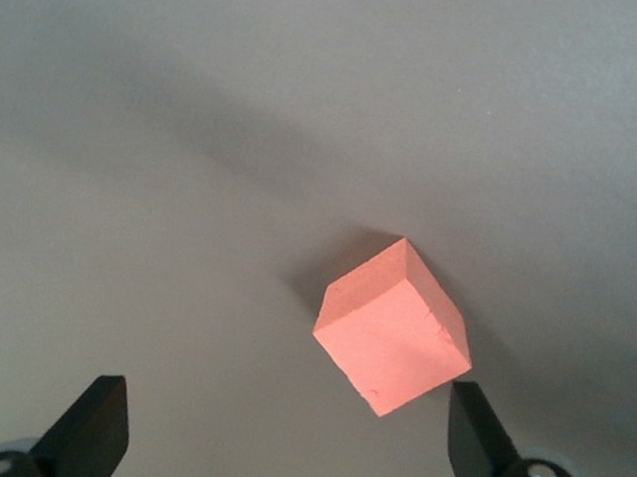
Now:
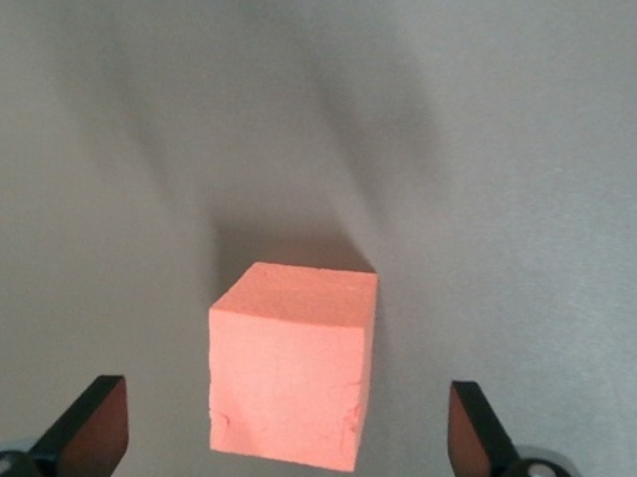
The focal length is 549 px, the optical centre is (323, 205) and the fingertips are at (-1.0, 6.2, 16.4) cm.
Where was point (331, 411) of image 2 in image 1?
[428, 341]
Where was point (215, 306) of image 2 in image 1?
[315, 329]
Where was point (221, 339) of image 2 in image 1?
[332, 346]
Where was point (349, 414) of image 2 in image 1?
[440, 334]
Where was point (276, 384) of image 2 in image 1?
[384, 348]
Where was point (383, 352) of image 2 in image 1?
[448, 281]
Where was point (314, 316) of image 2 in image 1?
[375, 293]
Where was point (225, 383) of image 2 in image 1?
[355, 370]
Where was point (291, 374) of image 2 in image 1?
[388, 336]
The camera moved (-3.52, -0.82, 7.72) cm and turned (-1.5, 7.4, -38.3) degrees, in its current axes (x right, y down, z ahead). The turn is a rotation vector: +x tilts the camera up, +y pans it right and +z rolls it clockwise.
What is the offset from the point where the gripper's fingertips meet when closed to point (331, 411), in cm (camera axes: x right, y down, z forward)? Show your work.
Same point in image 1: (428, 341)
Lens distortion: small
With the camera's turn undone = (428, 341) rotated by (1.5, -7.4, 38.3) degrees = (260, 339)
Shift in y = 339 − 411 = -72 px
Pixels from centre = 339 − 205 = 134 px
Depth = (focal length × move down − pixels from centre × move ahead) ÷ shift = (549 × (-0.82) − 134 × 7.72) ÷ (-72) = (-450.18 − 1034.48) ÷ (-72) = -1484.66 ÷ (-72) = 20.6 cm
Right of the camera = (x − centre x) × depth ÷ focal length = (331 − 323) × 20.6 ÷ 549 = 0.3 cm
Down from the camera = (y − centre y) × depth ÷ focal length = (411 − 205) × 20.6 ÷ 549 = 7.7 cm
Offset = (right, down, depth) − fingertips = (0.3, 7.7, 20.6) − (-1.0, 6.2, 16.4) = (1.3, 1.5, 4.2) cm
Between the fingers? no
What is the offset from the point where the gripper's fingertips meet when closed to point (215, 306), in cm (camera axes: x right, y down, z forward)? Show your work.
Same point in image 1: (315, 329)
Lens distortion: small
With the camera's turn undone = (315, 329) rotated by (1.5, -7.4, 38.3) degrees = (177, 262)
Shift in y = 262 − 306 = -44 px
Pixels from centre = 262 − 205 = 57 px
Depth = (focal length × move down − pixels from centre × move ahead) ÷ shift = (549 × (-0.82) − 57 × 7.72) ÷ (-44) = (-450.18 − 440.04) ÷ (-44) = -890.22 ÷ (-44) = 20.2 cm
Right of the camera = (x − centre x) × depth ÷ focal length = (215 − 323) × 20.2 ÷ 549 = -4.0 cm
Down from the camera = (y − centre y) × depth ÷ focal length = (306 − 205) × 20.2 ÷ 549 = 3.7 cm
Offset = (right, down, depth) − fingertips = (-4.0, 3.7, 20.2) − (-1.0, 6.2, 16.4) = (-3.0, -2.5, 3.8) cm
Between the fingers? no
